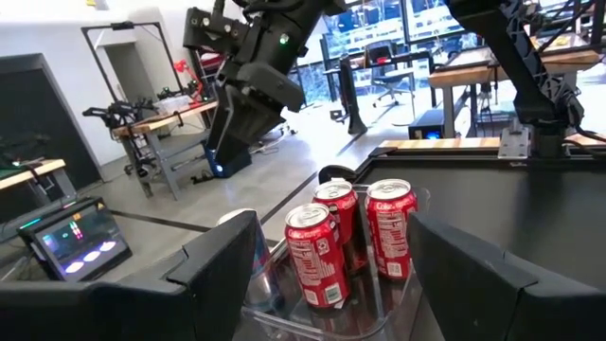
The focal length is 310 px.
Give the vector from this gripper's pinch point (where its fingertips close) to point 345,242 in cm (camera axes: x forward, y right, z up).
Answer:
(30.1, 4.2, -7.4)

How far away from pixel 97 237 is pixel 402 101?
138.08 inches

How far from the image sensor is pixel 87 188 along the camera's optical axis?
13.594ft

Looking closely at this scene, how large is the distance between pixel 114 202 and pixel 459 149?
391.8cm

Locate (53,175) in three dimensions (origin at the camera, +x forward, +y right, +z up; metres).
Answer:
(2.206, -1.838, -0.018)

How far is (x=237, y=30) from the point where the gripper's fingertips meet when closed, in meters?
0.251

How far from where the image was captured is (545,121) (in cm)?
57.1

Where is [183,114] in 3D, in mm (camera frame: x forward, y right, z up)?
(3028, -1218, 585)

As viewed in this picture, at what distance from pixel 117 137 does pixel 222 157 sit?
3730mm

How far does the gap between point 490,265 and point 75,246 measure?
2.629 metres

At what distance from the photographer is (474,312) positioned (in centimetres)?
7.1

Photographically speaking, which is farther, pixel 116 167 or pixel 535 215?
pixel 116 167

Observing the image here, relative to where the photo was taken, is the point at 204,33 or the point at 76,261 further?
the point at 76,261

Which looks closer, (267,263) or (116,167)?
(267,263)

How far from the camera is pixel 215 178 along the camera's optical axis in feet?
11.344

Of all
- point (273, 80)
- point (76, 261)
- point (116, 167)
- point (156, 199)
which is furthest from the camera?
point (116, 167)

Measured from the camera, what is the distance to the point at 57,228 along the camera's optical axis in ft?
6.571

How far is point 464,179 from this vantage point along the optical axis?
613 millimetres

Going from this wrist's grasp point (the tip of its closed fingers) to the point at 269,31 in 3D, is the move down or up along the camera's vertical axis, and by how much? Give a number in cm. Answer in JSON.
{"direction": "up", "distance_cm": 16.2}

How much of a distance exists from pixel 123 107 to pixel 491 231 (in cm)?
365.8

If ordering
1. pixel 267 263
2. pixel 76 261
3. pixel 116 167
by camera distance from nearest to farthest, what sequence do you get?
pixel 267 263 → pixel 76 261 → pixel 116 167

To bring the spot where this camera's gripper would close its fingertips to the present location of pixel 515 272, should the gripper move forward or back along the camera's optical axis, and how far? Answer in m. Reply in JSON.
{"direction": "back", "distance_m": 0.046}

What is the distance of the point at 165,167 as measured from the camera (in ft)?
10.253

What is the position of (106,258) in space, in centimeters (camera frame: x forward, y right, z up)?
(224.1, -147.3, -62.6)

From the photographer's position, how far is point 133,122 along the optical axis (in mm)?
3259

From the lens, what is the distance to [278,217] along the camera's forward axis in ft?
7.418

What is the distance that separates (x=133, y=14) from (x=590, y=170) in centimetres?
542.4
